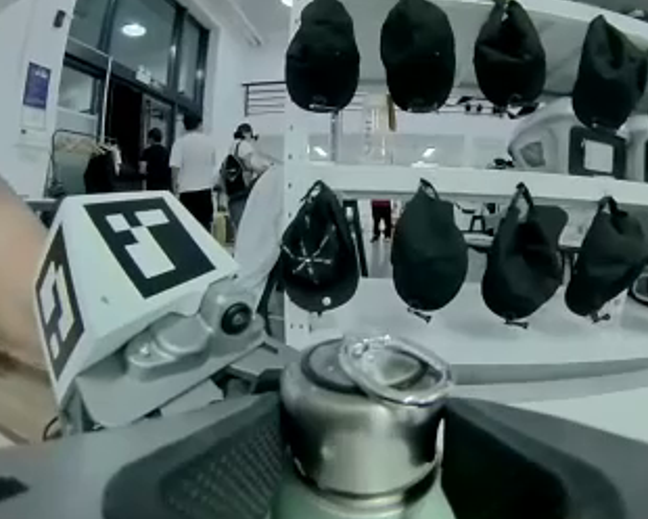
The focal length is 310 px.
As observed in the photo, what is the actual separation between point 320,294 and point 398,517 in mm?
537

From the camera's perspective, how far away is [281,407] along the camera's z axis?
106mm

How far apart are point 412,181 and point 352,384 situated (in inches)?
21.92

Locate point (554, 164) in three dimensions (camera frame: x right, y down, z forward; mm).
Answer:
(589, -242, 661)

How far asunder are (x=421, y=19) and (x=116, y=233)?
0.568 m

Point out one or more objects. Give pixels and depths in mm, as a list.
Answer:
- steel lid [362, 425]: 91 mm

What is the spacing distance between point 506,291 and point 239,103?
6.933m

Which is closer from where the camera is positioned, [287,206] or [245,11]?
[287,206]

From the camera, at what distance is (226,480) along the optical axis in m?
0.080

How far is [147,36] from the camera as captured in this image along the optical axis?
13.043 feet

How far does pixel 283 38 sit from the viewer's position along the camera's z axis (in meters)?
5.799

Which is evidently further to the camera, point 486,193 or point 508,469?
point 486,193

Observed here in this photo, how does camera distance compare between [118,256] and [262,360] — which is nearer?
[118,256]

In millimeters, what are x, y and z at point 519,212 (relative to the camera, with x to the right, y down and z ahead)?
(372, -88, 530)

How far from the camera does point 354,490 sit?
0.094 m

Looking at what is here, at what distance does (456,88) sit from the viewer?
1021mm

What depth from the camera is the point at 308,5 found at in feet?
1.644

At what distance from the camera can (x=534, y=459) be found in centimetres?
6.0
